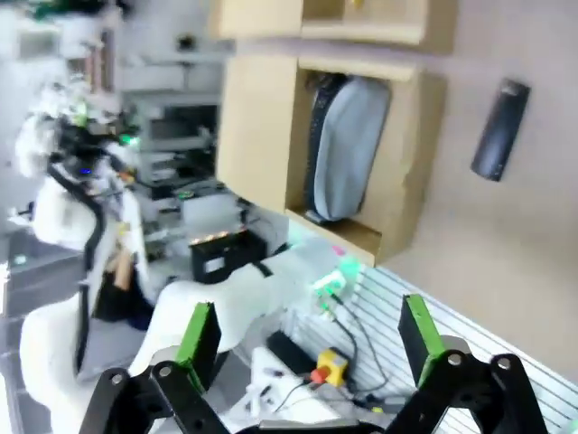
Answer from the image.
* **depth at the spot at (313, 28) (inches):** 14.6
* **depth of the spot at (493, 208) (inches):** 13.6
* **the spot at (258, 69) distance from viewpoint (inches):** 19.0
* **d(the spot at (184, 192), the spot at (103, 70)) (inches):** 40.8
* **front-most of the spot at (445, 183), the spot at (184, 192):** spot at (445, 183)
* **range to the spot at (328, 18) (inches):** 16.5
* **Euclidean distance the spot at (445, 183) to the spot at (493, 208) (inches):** 2.8
